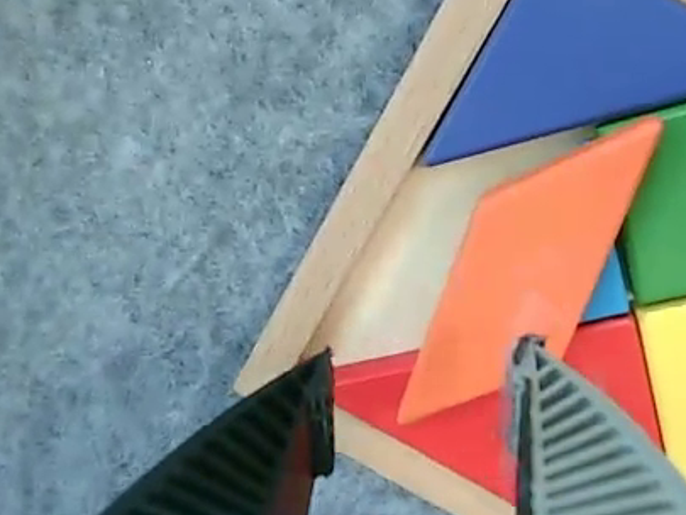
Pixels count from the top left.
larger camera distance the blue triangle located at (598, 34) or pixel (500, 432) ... Pixel (500, 432)
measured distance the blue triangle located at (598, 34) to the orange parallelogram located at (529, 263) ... 0.043 m
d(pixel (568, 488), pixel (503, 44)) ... 0.082 m
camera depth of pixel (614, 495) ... 0.090 m
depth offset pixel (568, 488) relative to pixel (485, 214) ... -0.048 m
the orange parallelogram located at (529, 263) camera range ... 0.140 m
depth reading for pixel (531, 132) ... 0.142 m
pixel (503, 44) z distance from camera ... 0.139 m
